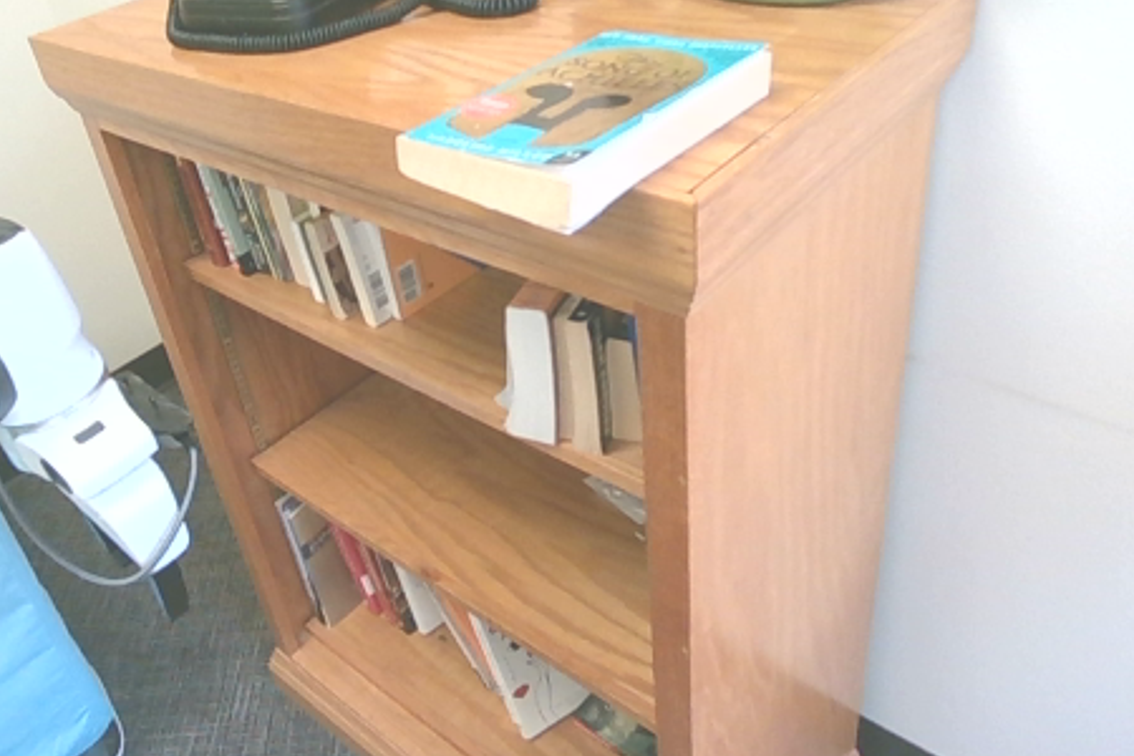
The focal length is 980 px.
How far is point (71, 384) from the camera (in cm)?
66.7
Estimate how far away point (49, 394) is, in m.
0.659
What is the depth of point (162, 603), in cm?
76.5
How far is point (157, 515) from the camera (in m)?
0.679
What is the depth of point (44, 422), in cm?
66.3
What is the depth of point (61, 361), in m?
0.657
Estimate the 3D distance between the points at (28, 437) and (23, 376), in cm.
5.1
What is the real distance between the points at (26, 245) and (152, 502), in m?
0.192
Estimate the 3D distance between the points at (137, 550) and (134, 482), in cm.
4.7
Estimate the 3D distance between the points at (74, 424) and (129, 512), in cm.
7.2
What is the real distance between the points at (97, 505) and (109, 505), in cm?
0.8
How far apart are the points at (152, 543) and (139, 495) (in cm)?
3.7
